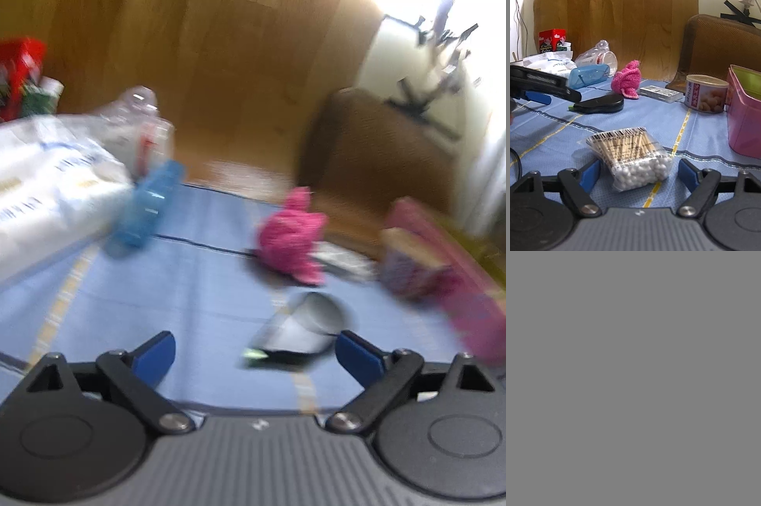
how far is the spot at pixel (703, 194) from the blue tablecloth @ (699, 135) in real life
159 mm

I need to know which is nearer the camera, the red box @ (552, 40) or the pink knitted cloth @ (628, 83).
the pink knitted cloth

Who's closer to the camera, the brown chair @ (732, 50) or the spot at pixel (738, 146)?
the spot at pixel (738, 146)

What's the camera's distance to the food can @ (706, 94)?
268 mm

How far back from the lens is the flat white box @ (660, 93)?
339 mm

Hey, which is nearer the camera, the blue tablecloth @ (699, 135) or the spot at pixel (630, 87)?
the blue tablecloth @ (699, 135)

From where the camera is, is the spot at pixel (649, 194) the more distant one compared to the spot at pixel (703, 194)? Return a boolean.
true

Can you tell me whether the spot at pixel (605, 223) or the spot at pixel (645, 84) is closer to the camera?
the spot at pixel (605, 223)

